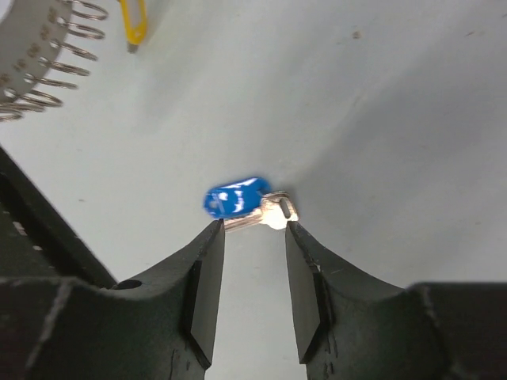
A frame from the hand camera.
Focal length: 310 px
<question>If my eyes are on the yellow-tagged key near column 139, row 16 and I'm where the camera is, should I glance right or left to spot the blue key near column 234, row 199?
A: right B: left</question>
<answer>A: right</answer>
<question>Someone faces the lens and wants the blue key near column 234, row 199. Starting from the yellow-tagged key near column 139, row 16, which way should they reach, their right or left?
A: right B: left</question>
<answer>B: left</answer>
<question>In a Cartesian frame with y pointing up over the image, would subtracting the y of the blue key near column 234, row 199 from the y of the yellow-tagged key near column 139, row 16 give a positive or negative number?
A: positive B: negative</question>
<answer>A: positive</answer>
